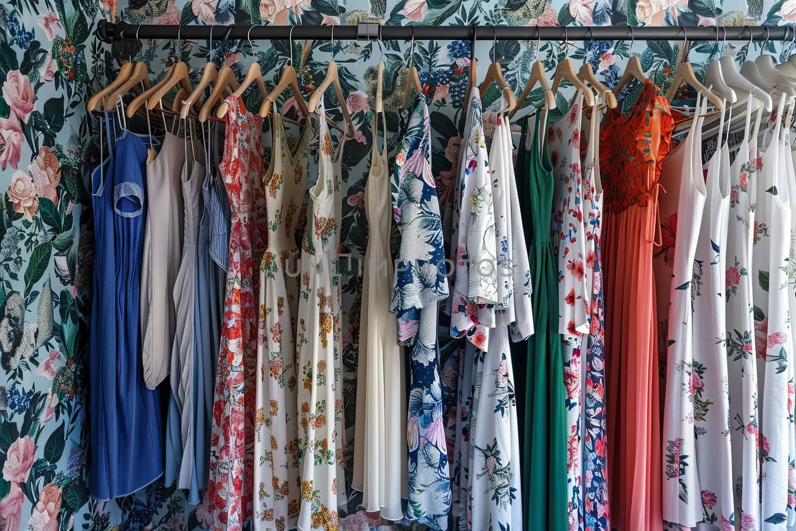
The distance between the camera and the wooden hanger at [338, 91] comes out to 154 centimetres.
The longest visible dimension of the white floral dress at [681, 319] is 115 centimetres.
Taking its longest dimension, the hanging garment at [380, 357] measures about 120 centimetres.
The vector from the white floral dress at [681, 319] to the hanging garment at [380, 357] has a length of 82 centimetres.
